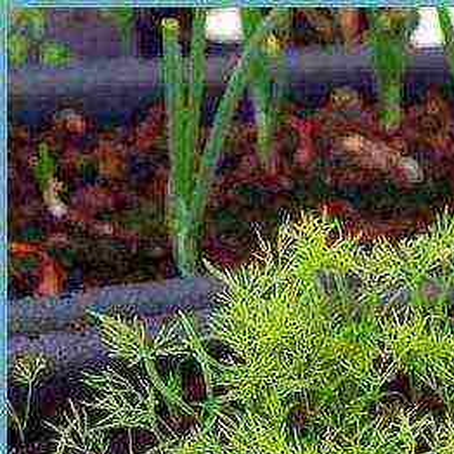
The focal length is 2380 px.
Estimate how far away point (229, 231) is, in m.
1.286
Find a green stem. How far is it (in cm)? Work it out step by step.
Location: (212, 151)
Edge pixels: (177, 265), (274, 9)
Apparent size = √((274 − 177)² + (265 − 9)²) = 274 px
Physical size ≈ 14.0 cm
Distance = focal length × physical size ÷ apparent size = 2380 × 14.0 ÷ 274 = 121.6 cm
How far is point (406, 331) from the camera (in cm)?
104.8
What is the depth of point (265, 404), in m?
1.035
